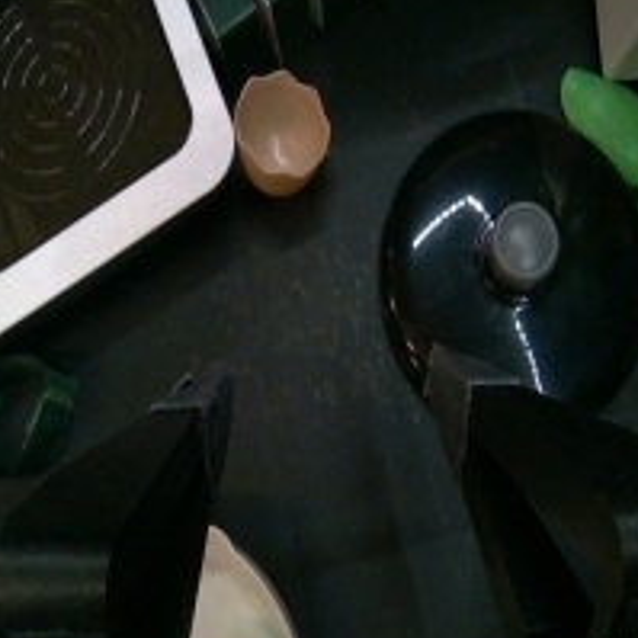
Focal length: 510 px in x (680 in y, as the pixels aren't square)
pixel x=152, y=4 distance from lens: 0.284 m
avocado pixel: can't see any avocado
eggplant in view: 0
